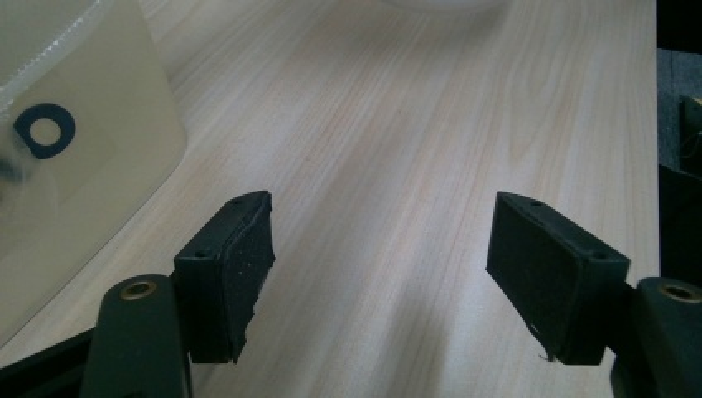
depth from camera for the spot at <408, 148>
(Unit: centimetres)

16.5 centimetres.

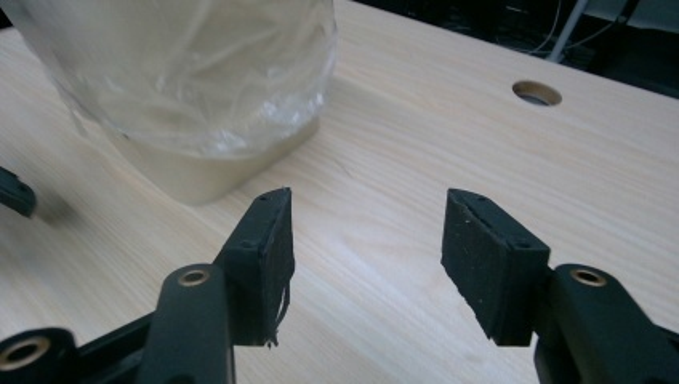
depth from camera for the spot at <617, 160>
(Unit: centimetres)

29.0 centimetres.

